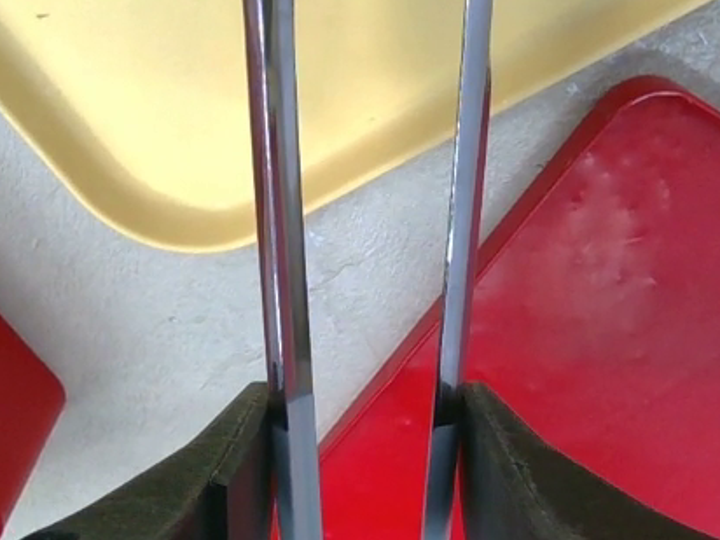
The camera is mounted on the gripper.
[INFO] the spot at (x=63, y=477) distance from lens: 26.8cm
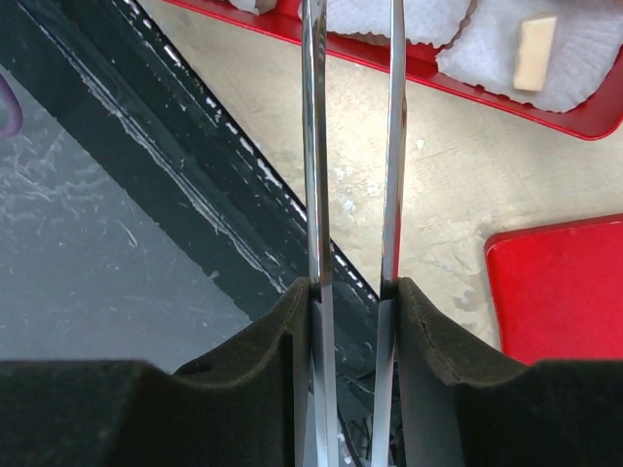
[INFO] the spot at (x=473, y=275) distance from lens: 30.9cm
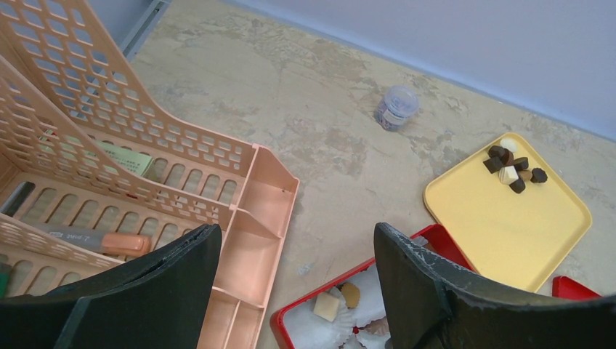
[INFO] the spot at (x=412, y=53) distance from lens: 65.4cm
